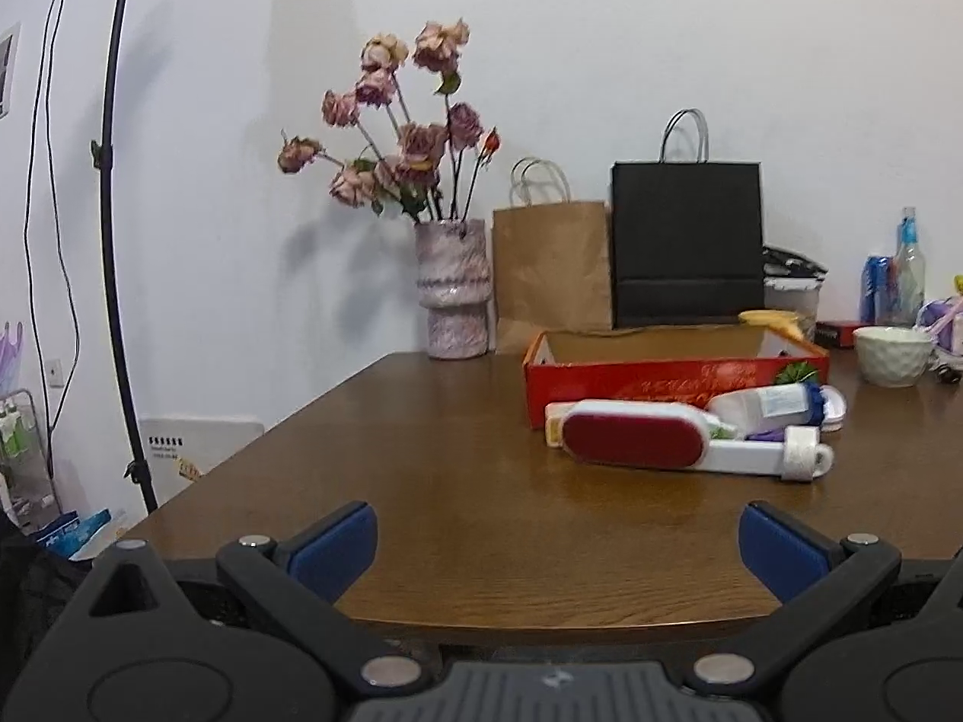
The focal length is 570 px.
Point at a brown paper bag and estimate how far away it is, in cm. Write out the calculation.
Pixel: (547, 250)
Endpoints: (492, 256), (608, 250)
Size in the image = √((608 − 492)² + (256 − 250)²) = 116 px
Real size ≈ 21.0 cm
Distance = focal length × real size / size in the image = 570 × 21.0 / 116 = 103.2 cm
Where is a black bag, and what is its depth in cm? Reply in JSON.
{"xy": [683, 223], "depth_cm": 91.2}
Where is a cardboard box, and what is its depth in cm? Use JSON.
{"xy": [691, 364], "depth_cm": 57.3}
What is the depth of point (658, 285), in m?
0.935
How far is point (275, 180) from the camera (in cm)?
103.9
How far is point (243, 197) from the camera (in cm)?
105.0
